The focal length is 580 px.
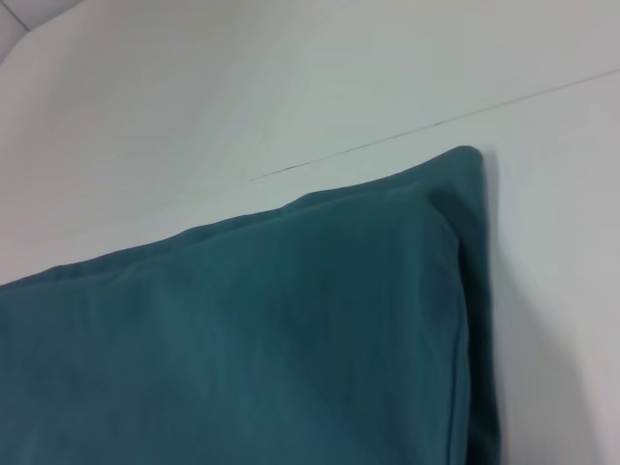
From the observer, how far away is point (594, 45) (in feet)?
1.15

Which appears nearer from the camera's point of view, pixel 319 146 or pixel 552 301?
pixel 552 301

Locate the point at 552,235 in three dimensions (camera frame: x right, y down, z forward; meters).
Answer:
(0.114, 0.000, 0.284)

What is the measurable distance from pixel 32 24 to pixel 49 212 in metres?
0.70

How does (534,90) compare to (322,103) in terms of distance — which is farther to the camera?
(322,103)

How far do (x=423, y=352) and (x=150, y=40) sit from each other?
0.63 m

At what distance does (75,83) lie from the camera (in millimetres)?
806

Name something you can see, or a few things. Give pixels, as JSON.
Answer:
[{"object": "shirt", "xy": [270, 330]}]

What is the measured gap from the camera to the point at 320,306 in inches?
12.57

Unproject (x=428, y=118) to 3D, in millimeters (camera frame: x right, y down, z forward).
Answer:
(74, -77, 384)

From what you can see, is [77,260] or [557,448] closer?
[557,448]

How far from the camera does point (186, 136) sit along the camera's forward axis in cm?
54.6

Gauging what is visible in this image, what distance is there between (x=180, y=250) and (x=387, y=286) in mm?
178

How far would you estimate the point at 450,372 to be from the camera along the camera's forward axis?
0.865 ft

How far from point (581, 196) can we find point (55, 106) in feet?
2.32

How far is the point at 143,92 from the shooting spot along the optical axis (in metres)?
0.66

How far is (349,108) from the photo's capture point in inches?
17.23

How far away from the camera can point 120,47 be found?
0.80 m
